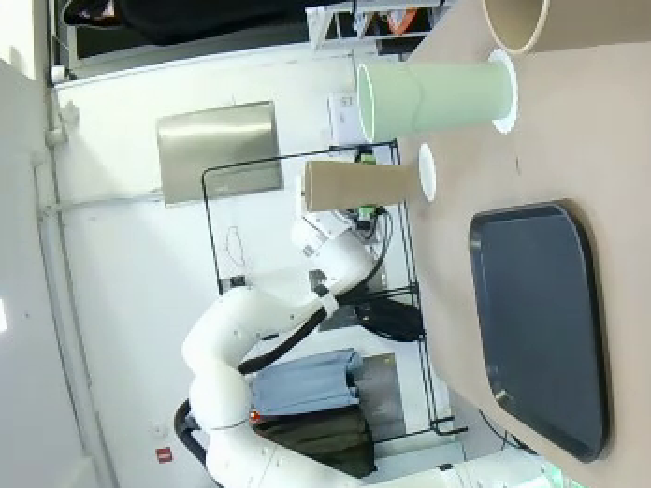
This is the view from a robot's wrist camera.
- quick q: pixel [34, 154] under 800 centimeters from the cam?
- yes
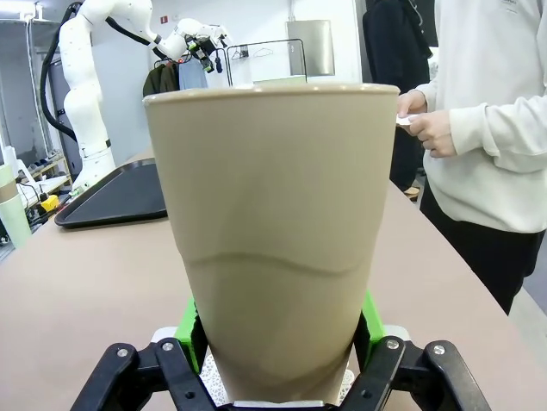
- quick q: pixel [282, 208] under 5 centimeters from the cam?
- no
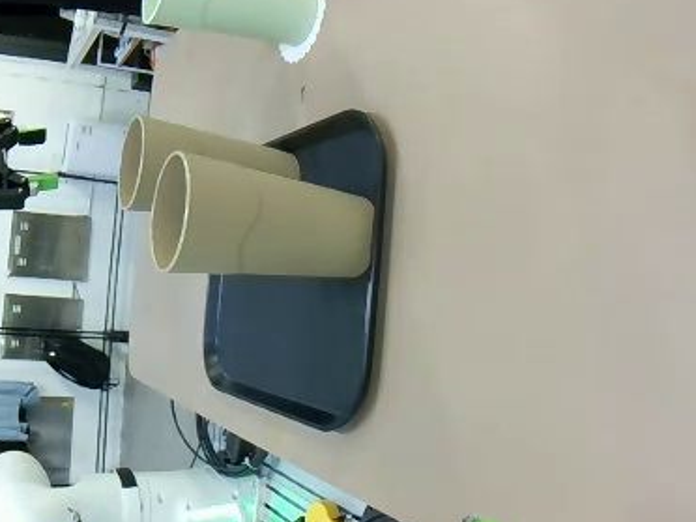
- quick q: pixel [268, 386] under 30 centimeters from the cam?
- no
